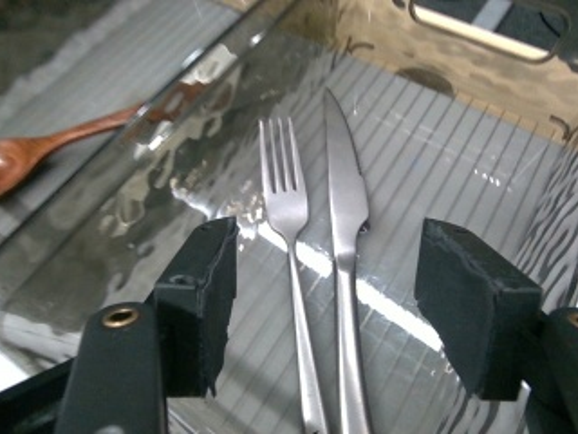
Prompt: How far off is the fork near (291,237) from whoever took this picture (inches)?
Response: Around 8.3 in.

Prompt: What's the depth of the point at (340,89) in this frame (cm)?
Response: That's 25.8 cm.

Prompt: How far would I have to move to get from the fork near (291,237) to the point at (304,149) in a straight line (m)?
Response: My estimate is 0.059 m.

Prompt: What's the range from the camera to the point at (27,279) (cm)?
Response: That's 13.9 cm.

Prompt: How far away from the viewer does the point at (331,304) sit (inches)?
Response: Maybe 7.7 in.

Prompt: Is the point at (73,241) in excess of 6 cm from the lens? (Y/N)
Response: Y

